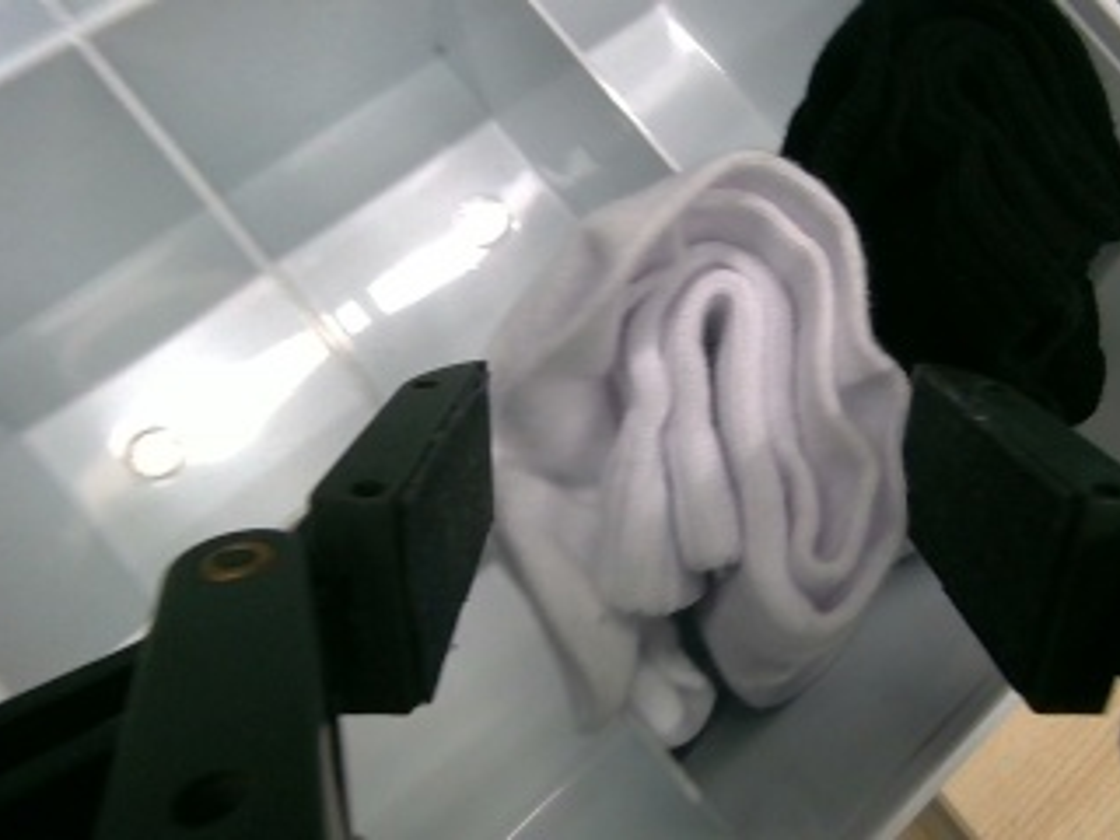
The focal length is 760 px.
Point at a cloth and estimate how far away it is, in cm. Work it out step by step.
Position in the image: (701, 393)
Endpoints: (602, 210), (800, 689)
Size in the image = √((800 − 602)² + (689 − 210)²) = 518 px
Actual size ≈ 7.4 cm
Distance from the camera = focal length × actual size / size in the image = 760 × 7.4 / 518 = 10.9 cm
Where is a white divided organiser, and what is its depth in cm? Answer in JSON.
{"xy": [253, 194], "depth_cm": 16.8}
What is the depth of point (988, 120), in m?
0.11
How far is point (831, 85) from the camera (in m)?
0.12
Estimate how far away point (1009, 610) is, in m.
0.07
